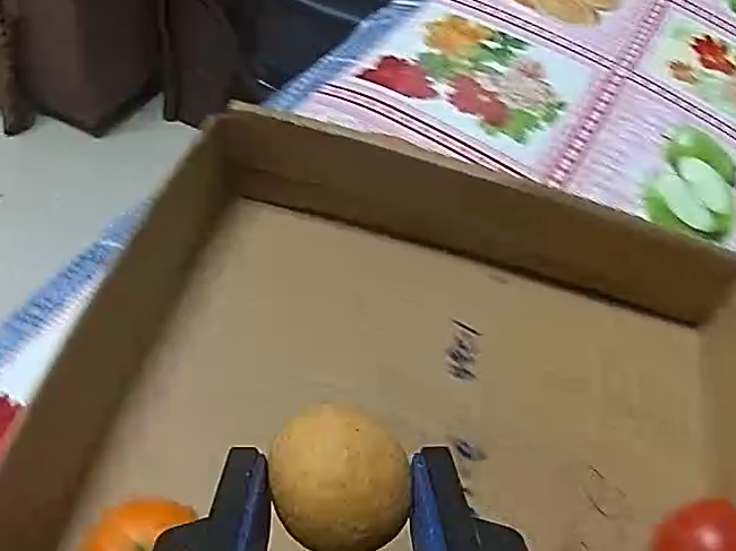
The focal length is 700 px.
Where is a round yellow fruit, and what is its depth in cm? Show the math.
Location: (336, 463)
Opposite edges: (269, 483), (409, 476)
Span in pixels = √((409 - 269)² + (483 - 476)²) = 140 px
Actual span ≈ 2.4 cm
Depth = focal length × actual span / span in pixels = 700 × 2.4 / 140 = 12.0 cm
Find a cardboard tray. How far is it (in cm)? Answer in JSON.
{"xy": [588, 355], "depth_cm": 23.4}
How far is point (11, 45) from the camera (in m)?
1.316
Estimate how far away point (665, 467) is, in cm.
20.8
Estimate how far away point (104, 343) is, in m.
0.192
